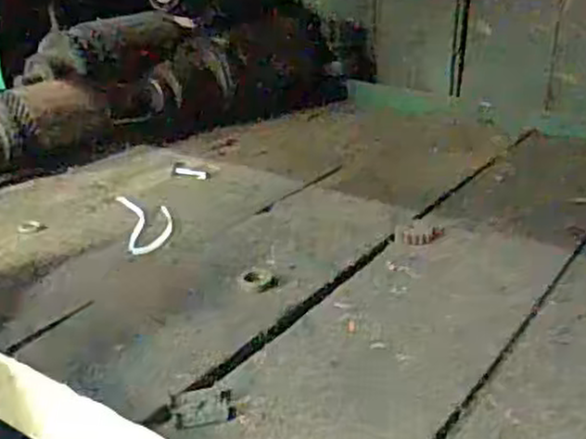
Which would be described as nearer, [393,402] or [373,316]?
[393,402]

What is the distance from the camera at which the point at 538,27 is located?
2.104 ft

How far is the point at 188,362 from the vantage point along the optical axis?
31.8 centimetres

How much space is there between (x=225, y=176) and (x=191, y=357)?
0.214 metres

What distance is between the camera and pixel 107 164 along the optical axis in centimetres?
57.1

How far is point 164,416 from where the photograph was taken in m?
0.286

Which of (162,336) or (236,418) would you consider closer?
(236,418)

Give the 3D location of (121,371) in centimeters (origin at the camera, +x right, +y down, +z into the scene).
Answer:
(-7.1, 6.3, 31.2)

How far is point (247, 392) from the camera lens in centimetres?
30.0

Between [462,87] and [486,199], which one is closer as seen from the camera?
[486,199]

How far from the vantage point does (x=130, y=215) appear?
0.463 m

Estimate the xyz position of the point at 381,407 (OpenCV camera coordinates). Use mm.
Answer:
(34, 73, 288)

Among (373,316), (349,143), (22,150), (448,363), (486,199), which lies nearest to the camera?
(448,363)

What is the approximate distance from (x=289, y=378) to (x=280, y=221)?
0.155 metres

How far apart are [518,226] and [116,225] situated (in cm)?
24.0

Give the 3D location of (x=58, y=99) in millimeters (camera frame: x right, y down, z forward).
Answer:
(-171, -88, 549)

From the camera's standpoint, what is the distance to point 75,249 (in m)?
0.425

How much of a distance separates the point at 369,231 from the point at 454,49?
319mm

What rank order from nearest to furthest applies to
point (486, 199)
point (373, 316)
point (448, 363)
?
point (448, 363) < point (373, 316) < point (486, 199)

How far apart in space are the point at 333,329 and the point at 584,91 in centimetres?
40.6

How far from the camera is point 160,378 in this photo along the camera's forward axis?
30.7cm

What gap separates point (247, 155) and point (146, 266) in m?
0.190

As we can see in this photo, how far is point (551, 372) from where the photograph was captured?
30.7 centimetres
